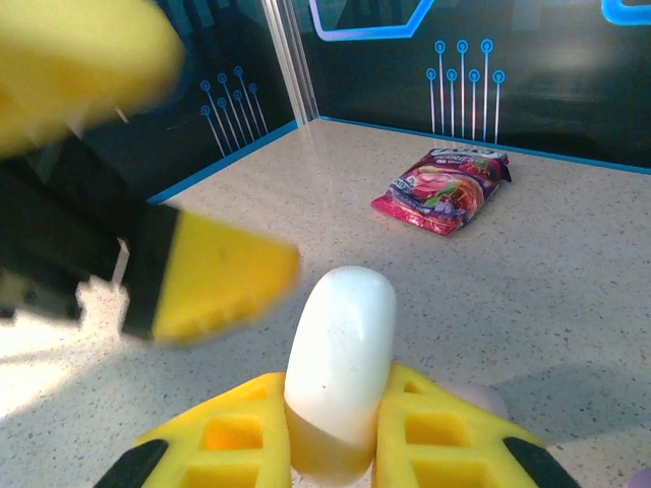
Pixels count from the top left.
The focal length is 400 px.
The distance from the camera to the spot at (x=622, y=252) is 357 mm.
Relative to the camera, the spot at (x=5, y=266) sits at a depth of 120 mm.
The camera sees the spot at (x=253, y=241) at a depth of 144 mm.
